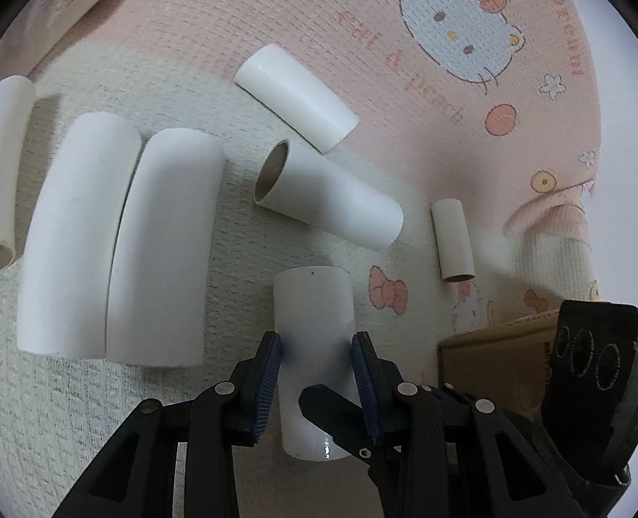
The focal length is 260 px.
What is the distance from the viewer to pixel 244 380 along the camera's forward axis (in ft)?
0.269

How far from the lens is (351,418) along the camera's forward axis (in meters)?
0.094

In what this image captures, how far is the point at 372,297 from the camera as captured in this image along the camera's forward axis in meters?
0.203

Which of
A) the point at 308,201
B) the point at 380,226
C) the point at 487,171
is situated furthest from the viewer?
the point at 487,171

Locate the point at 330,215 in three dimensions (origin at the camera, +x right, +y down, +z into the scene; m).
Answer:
(0.007, -0.027, 0.161)

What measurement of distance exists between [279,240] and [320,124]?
96 mm

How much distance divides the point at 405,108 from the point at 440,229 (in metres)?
0.156

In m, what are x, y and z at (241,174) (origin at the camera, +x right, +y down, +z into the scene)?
(-0.049, -0.054, 0.156)

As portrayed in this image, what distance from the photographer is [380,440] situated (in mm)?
62

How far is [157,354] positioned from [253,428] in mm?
39

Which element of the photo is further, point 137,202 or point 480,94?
point 480,94

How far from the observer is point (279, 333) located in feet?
0.401

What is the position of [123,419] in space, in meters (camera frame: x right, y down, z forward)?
(-0.090, 0.071, 0.078)

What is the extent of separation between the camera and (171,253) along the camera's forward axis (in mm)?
84

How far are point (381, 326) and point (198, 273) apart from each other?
0.499 feet

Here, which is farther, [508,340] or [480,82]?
[480,82]

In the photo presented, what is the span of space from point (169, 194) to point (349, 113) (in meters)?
0.155

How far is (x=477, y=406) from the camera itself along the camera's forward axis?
0.063 metres

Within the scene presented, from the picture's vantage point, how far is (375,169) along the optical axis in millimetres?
258

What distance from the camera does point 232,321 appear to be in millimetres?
129

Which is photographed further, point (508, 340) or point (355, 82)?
point (355, 82)

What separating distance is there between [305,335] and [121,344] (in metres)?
0.078

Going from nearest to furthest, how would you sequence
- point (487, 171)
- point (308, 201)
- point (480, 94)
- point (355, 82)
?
point (308, 201) → point (355, 82) → point (480, 94) → point (487, 171)
